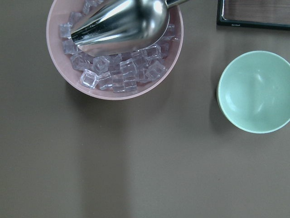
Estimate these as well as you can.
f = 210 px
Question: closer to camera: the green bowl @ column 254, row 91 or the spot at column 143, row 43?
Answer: the spot at column 143, row 43

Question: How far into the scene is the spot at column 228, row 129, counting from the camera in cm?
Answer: ~39.2 centimetres

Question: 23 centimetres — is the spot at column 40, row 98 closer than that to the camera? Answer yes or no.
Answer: no

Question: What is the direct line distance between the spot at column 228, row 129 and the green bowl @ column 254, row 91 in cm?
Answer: ~8.4 centimetres

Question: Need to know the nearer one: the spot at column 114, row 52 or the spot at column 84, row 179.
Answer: the spot at column 114, row 52

